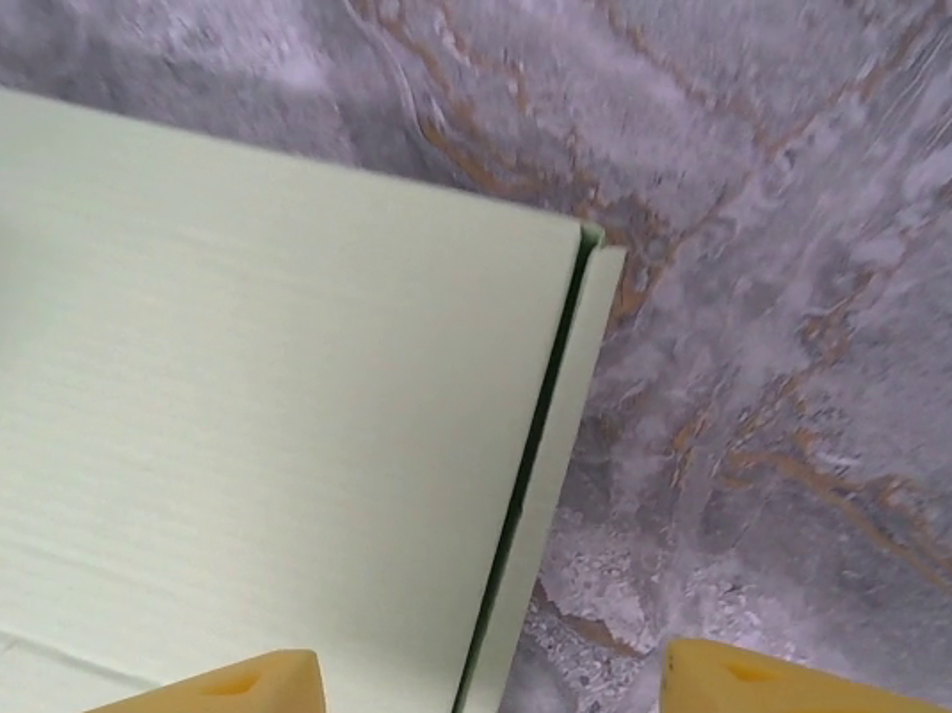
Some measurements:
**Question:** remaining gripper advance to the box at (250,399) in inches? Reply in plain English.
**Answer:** Looks like 1.8 in.

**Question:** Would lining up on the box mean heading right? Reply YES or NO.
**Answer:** NO

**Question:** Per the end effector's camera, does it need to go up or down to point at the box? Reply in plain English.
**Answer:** Up, in its own frame.

